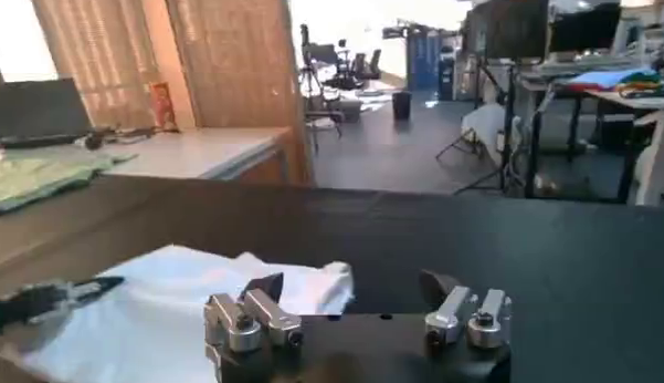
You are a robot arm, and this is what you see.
Input: Depth of the spot at pixel (480, 245) from the viewer?
(A) 87 cm (B) 52 cm
Output: B
Input: distance camera the spot at pixel (536, 225)
(A) 106 cm (B) 56 cm
Output: B
Input: From this vantage point, how far off is the spot at pixel (442, 113)?
(A) 560 cm (B) 887 cm
Output: A
Input: How far from the camera would you say the spot at pixel (361, 233) is?
(A) 24 cm (B) 59 cm (C) 38 cm (D) 91 cm
Output: B
Input: camera to the spot at pixel (161, 61) distance pls
(A) 44 cm (B) 171 cm (C) 109 cm (D) 69 cm
Output: B
